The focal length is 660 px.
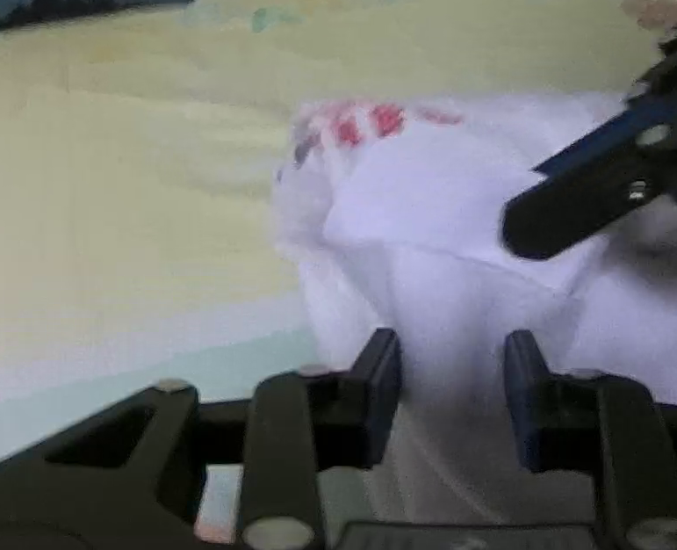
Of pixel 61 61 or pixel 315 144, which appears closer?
pixel 315 144

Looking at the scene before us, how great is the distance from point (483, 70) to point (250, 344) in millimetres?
242

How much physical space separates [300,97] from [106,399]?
207 millimetres

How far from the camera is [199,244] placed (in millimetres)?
277

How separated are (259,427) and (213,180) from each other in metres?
0.232

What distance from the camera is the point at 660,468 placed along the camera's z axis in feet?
0.227

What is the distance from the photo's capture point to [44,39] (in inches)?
15.97

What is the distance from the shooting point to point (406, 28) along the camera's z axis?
0.422 meters

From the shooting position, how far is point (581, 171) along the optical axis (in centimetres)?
14.0

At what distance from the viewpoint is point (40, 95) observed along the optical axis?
0.358 meters

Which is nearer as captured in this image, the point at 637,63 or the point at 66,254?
the point at 66,254

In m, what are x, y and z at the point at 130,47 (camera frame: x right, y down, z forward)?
(-0.143, -0.143, 0.399)

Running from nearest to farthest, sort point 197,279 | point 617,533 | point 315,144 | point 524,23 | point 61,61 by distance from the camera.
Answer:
1. point 617,533
2. point 315,144
3. point 197,279
4. point 61,61
5. point 524,23

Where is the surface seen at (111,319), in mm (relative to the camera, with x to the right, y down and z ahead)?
(-90, 19, 248)

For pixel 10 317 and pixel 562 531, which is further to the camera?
pixel 10 317

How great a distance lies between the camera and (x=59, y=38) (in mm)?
407

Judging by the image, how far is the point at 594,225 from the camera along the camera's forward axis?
5.76 inches

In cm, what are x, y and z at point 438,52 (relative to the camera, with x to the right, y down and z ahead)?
(6.2, -14.3, 40.0)

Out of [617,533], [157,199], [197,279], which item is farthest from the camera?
[157,199]

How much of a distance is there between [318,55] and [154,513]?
0.364 meters

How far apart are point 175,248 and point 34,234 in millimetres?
71

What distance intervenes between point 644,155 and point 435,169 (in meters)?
0.075

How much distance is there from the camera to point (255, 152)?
32.2 centimetres
